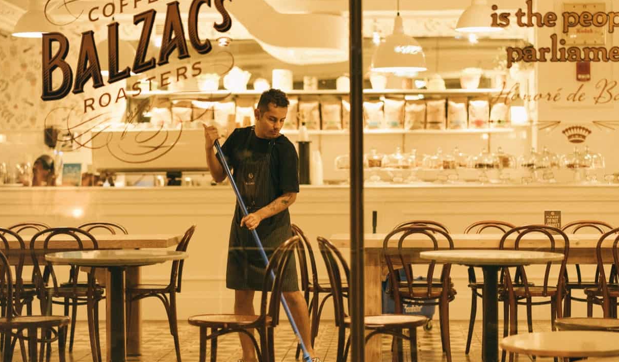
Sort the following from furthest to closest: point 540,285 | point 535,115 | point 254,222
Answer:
point 535,115 → point 540,285 → point 254,222

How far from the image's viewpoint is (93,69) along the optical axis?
211 inches

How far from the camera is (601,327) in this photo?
15.3 feet

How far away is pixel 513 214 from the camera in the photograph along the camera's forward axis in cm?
701

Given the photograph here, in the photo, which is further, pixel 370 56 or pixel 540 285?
pixel 540 285

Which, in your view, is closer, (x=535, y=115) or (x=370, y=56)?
(x=370, y=56)

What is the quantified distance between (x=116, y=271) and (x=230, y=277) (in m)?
0.84

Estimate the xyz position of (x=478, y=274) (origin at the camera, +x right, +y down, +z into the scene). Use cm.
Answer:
(123, 68, 698)

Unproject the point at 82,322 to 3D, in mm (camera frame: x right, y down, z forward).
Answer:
(-1359, 852, 5727)

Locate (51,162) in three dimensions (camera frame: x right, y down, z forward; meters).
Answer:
(-1.55, -0.11, 5.73)

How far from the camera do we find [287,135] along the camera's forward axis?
6130mm

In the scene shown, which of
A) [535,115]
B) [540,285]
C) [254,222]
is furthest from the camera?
[535,115]

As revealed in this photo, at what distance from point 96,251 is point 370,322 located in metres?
1.49

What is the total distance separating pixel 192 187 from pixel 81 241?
0.91 metres

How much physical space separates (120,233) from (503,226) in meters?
2.78

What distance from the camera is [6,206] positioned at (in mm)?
5721

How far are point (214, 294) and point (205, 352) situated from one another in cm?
82

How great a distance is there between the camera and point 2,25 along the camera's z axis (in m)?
5.53

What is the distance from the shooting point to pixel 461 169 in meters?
8.01

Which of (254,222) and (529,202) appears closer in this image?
(254,222)

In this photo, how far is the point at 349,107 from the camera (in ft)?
14.0

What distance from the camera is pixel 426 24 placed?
7.47m

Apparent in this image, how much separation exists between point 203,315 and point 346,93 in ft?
4.27
